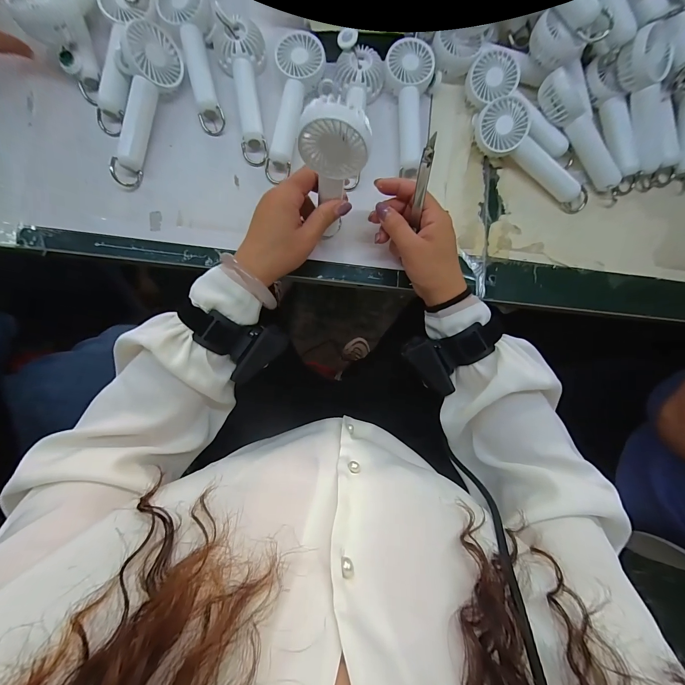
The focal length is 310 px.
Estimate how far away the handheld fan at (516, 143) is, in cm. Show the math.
Edge pixels: (500, 97), (575, 211)
Physical size ≈ 16.3 cm
Size in the image = √((575 − 500)² + (211 − 97)²) = 136 px
Depth = focal length × physical size / size in the image = 310 × 16.3 / 136 = 37.2 cm
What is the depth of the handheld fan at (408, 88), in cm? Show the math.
Edge pixels: (409, 37), (409, 177)
Physical size ≈ 16.7 cm
Size in the image = 177 − 37 = 140 px
Depth = focal length × physical size / size in the image = 310 × 16.7 / 140 = 37.0 cm
